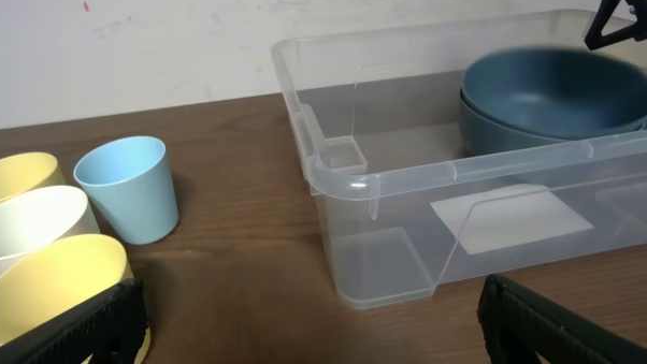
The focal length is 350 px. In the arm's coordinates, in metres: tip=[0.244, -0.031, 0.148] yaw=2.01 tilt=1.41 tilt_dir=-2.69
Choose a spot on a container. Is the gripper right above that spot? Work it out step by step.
Container: pixel (437, 217)
Where the gripper would land: below the picture
Error right in the picture ≈ 0.077 m
Error up in the picture ≈ 0.099 m
Picture right, in the arm's axes = (cos(yaw), sin(yaw)) = (cos(2.01), sin(2.01)) = (-0.425, 0.905)
Picture up, in the arm's axes = (-sin(yaw), cos(yaw)) = (-0.905, -0.425)
Move = error right × picture right + error up × picture up = 0.077 × (-0.425, 0.905) + 0.099 × (-0.905, -0.425) = (-0.122, 0.028) m
Target = tip + move = (0.244, -0.031) + (-0.122, 0.028) = (0.122, -0.003) m
Length of the move = √((-0.122)² + 0.028²) = 0.125 m
Lined up (within 0.02 m)? 0.125 ≥ 0.02, so no
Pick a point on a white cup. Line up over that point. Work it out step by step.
White cup: pixel (46, 215)
Where the gripper would land: below the picture
Error right in the picture ≈ -0.217 m
Error up in the picture ≈ 0.152 m
Picture right, in the arm's axes = (cos(yaw), sin(yaw)) = (cos(2.01), sin(2.01)) = (-0.425, 0.905)
Picture up, in the arm's axes = (-sin(yaw), cos(yaw)) = (-0.905, -0.425)
Move = error right × picture right + error up × picture up = -0.217 × (-0.425, 0.905) + 0.152 × (-0.905, -0.425) = (-0.045, -0.261) m
Target = tip + move = (0.244, -0.031) + (-0.045, -0.261) = (0.199, -0.292) m
Length of the move = √((-0.045)² + (-0.261)²) = 0.265 m
Lined up before the move (within 0.02 m)? 0.265 ≥ 0.02, so no
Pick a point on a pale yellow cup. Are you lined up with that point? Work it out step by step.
Pale yellow cup: pixel (22, 172)
Where the gripper would land: below the picture
Error right in the picture ≈ -0.268 m
Error up in the picture ≈ 0.202 m
Picture right, in the arm's axes = (cos(yaw), sin(yaw)) = (cos(2.01), sin(2.01)) = (-0.425, 0.905)
Picture up, in the arm's axes = (-sin(yaw), cos(yaw)) = (-0.905, -0.425)
Move = error right × picture right + error up × picture up = -0.268 × (-0.425, 0.905) + 0.202 × (-0.905, -0.425) = (-0.069, -0.328) m
Target = tip + move = (0.244, -0.031) + (-0.069, -0.328) = (0.175, -0.359) m
Length of the move = √((-0.069)² + (-0.328)²) = 0.335 m
Lined up (within 0.02 m)? 0.335 ≥ 0.02, so no
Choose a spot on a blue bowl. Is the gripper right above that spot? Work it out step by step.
Blue bowl: pixel (562, 93)
Where the gripper would land: below the picture
Error right in the picture ≈ 0.294 m
Error up in the picture ≈ 0.324 m
Picture right, in the arm's axes = (cos(yaw), sin(yaw)) = (cos(2.01), sin(2.01)) = (-0.425, 0.905)
Picture up, in the arm's axes = (-sin(yaw), cos(yaw)) = (-0.905, -0.425)
Move = error right × picture right + error up × picture up = 0.294 × (-0.425, 0.905) + 0.324 × (-0.905, -0.425) = (-0.418, 0.128) m
Target = tip + move = (0.244, -0.031) + (-0.418, 0.128) = (-0.174, 0.097) m
Length of the move = √((-0.418)² + 0.128²) = 0.437 m
Lined up (within 0.02 m)? 0.437 ≥ 0.02, so no
